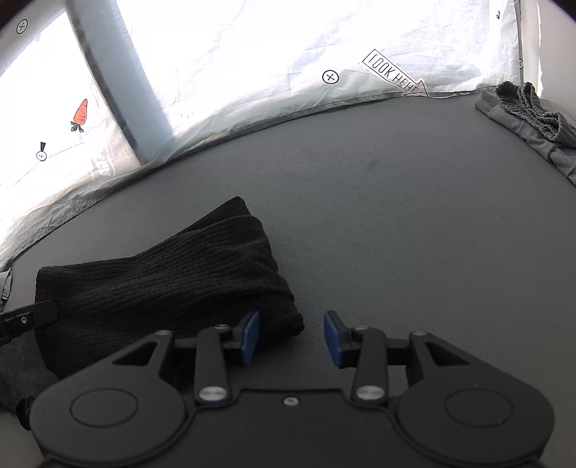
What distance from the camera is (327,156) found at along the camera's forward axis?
31.9 cm

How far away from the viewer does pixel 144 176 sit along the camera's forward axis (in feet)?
1.37

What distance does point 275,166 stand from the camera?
12.97 inches

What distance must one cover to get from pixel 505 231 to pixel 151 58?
1.639 ft

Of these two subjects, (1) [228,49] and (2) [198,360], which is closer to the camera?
(2) [198,360]

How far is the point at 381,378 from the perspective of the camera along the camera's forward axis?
0.06m

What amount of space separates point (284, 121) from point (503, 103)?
380 millimetres

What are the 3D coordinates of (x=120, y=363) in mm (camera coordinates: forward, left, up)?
(66, 55, -35)

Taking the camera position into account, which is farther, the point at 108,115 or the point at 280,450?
the point at 108,115

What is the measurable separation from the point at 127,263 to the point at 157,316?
0.186 ft

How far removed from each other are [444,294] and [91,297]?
0.841 feet

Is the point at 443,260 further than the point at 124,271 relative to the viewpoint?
Yes

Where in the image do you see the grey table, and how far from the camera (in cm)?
(396, 223), 22.8 cm

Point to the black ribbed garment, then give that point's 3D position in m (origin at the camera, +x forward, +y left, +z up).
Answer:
(162, 284), at (0.157, 0.084, -0.022)

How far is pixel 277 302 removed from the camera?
0.504ft

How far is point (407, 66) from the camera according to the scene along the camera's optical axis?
382mm

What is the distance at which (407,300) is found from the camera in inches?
7.12

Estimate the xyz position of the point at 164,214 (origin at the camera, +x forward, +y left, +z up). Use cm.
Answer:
(31.9, 16.9, 4.7)

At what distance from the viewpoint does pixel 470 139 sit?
0.968 feet
